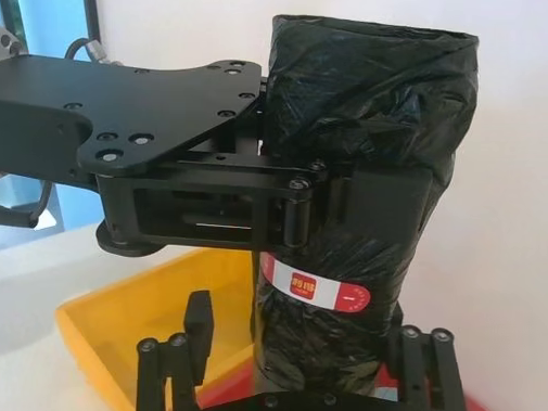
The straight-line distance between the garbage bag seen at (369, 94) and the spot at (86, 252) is 61.0 cm.
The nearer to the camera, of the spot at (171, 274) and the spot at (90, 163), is the spot at (90, 163).
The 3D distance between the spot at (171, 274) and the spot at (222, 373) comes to 17.3 cm.
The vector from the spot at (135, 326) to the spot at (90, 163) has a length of 44.2 cm.
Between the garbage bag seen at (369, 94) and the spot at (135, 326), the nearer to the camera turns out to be the garbage bag seen at (369, 94).
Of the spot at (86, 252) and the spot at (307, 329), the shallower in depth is the spot at (307, 329).
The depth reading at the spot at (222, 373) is 36.6 cm.
